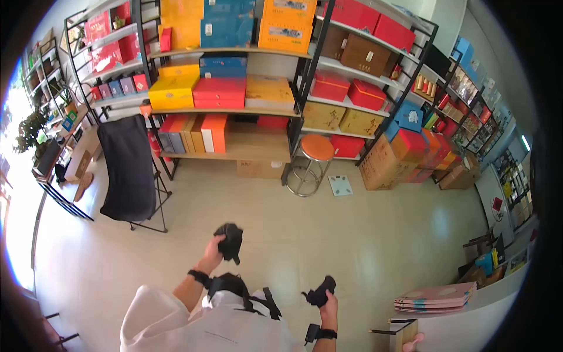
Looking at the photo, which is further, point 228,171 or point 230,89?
point 228,171

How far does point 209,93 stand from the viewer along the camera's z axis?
3.680 feet

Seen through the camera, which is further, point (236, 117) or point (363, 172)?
point (363, 172)

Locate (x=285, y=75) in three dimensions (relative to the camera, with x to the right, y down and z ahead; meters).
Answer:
(0.133, -0.842, 1.360)

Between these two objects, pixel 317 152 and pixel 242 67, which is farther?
pixel 317 152

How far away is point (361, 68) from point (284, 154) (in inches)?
38.15

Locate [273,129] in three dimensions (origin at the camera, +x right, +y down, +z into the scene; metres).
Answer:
(0.032, -0.402, 1.580)

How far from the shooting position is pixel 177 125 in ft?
4.043

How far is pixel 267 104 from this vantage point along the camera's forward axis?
1193mm

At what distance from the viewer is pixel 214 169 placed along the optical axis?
5.222 ft

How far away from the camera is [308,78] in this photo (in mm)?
1170

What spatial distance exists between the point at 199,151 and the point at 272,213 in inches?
31.34

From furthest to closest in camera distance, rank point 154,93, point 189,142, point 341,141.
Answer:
point 341,141 > point 189,142 > point 154,93

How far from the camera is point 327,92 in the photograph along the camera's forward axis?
4.201ft

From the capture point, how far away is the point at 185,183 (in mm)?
1656

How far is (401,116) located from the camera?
1.320 meters

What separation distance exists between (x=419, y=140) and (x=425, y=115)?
0.382 m

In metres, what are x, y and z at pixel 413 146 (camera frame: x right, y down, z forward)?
(1.344, -0.262, 1.267)

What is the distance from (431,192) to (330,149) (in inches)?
62.01

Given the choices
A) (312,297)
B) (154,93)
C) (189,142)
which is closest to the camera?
(312,297)

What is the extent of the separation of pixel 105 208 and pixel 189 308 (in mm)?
1317

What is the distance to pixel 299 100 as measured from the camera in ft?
4.332

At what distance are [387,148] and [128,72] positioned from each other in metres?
2.475
